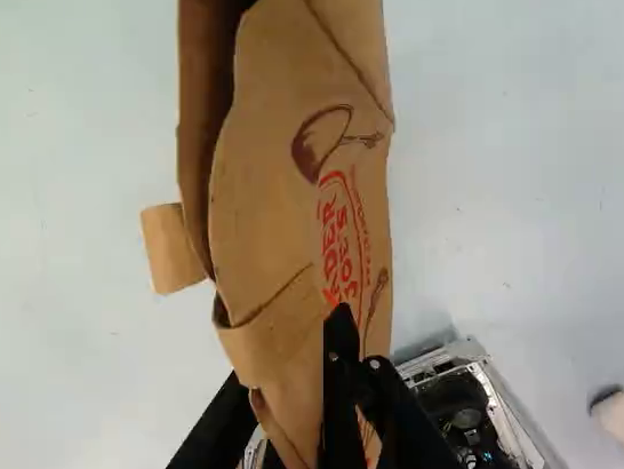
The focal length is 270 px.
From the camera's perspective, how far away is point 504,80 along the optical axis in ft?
1.355

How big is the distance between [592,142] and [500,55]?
0.712 ft

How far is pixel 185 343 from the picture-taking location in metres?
0.599

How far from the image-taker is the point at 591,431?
2.217 feet

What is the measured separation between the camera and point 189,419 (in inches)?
27.05

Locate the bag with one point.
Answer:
[293,216]

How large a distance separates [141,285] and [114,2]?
0.460 metres

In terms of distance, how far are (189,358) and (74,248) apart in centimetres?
32.4

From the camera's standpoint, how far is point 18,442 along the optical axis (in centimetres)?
73.3

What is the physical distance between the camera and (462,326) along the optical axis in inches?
22.43

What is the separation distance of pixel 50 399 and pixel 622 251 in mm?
1334

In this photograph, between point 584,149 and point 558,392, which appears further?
point 558,392

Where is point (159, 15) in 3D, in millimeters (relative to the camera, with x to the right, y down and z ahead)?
(-213, -305, 393)

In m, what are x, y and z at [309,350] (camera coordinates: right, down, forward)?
(-0.001, 0.052, 0.120)

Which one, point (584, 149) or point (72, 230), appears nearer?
point (584, 149)

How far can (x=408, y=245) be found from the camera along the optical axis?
1.660 ft

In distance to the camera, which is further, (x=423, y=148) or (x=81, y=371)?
(x=81, y=371)

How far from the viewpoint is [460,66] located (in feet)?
1.341
